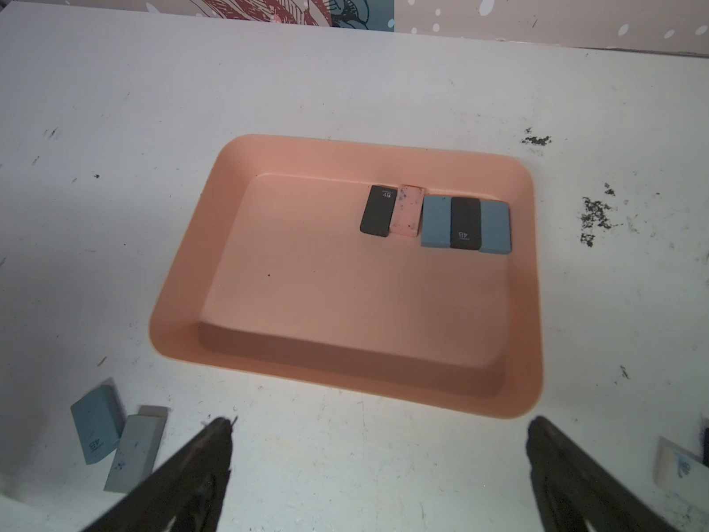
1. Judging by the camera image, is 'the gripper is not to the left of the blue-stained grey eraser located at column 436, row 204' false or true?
False
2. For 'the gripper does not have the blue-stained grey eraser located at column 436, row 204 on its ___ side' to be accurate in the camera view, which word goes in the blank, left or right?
Left
